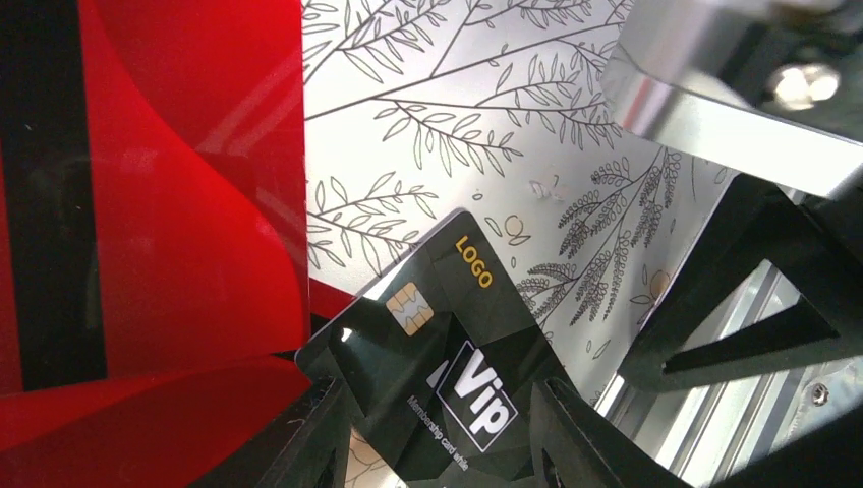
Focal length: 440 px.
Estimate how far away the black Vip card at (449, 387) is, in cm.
11.4
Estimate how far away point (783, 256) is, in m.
0.119
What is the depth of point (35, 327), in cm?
7.1
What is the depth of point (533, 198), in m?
0.121
